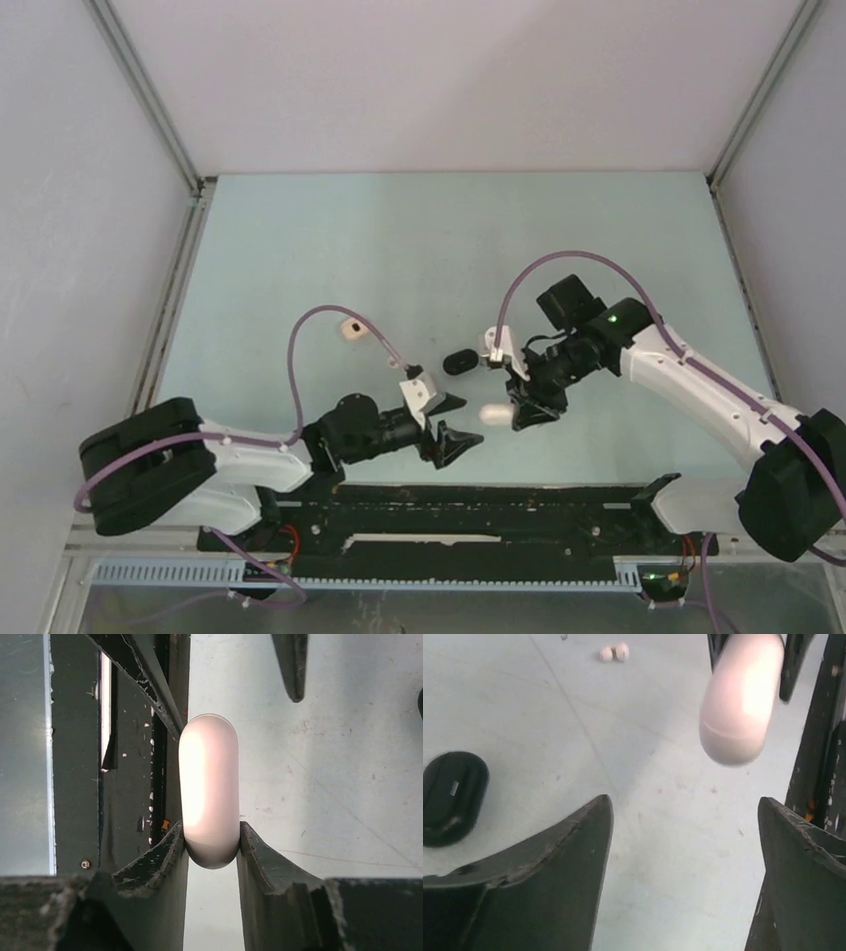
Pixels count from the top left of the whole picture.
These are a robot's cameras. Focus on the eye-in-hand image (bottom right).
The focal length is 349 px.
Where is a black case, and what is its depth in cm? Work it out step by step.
Position in the image: (446, 798)
Endpoints: (429, 848), (463, 751)
Size in the image = sqrt((463 - 429)^2 + (848 - 751)^2) = 103 px
Real size ≈ 6.4 cm
Distance = focal length * real size / size in the image = 349 * 6.4 / 103 = 21.7 cm
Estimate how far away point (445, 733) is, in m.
0.27
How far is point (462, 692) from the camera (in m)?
0.29
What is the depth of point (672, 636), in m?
0.37
